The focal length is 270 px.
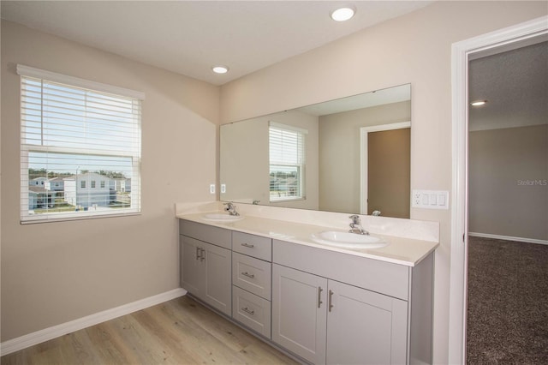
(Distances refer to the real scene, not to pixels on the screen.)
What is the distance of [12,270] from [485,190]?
24.6 feet

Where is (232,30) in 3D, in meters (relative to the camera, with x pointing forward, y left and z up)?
(2.00, 0.31, 1.14)

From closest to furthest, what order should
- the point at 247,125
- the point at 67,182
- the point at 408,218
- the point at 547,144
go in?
the point at 408,218
the point at 67,182
the point at 247,125
the point at 547,144

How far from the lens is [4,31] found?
1.87m

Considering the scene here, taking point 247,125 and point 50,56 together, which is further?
point 247,125

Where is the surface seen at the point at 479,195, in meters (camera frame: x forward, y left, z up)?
(5.81, -4.46, -0.29)

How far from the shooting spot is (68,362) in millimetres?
1812

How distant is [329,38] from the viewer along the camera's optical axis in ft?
6.89

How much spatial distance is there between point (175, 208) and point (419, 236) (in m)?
2.27

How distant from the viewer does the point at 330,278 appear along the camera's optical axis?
1573 millimetres

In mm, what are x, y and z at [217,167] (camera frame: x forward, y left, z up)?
(3176, 667, 178)

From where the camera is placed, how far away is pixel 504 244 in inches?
203

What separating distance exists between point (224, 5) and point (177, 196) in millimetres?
1842

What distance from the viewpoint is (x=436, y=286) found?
5.40ft

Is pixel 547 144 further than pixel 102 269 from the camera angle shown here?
Yes

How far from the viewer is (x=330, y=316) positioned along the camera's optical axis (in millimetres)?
1567

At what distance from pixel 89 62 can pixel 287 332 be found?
265 cm

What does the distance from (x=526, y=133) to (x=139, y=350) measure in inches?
283

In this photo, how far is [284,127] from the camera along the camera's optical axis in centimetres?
254

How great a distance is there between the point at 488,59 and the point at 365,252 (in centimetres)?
234

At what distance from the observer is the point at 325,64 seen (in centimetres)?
219

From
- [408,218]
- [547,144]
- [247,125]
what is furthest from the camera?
[547,144]

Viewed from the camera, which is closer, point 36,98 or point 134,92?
point 36,98
